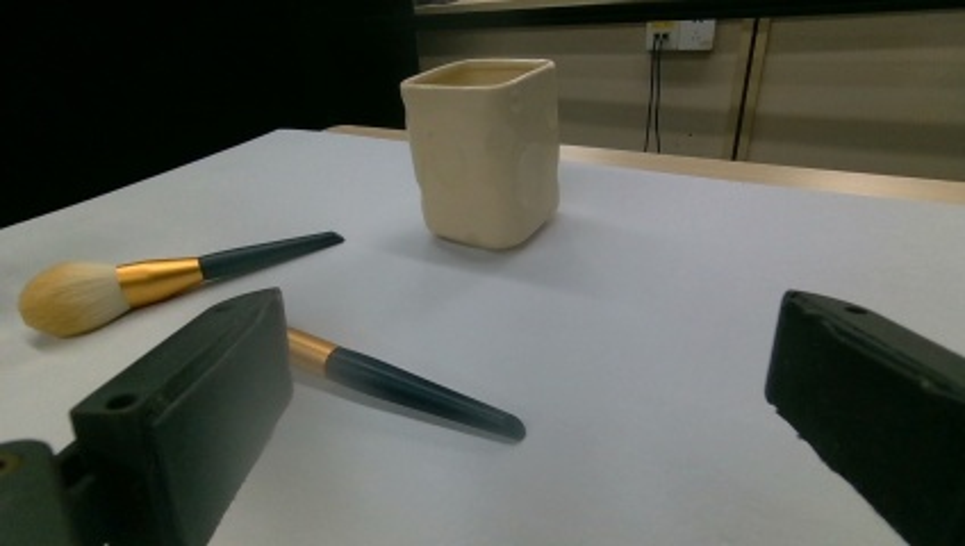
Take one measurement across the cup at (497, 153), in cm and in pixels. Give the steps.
Physical span ≈ 9.7 cm
Edges: (413, 158), (559, 151)
Span in the image = √((559 − 413)² + (158 − 151)²) = 146 px
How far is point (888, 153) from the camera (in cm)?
119.5
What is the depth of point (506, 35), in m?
1.529
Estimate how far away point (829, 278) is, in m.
0.270
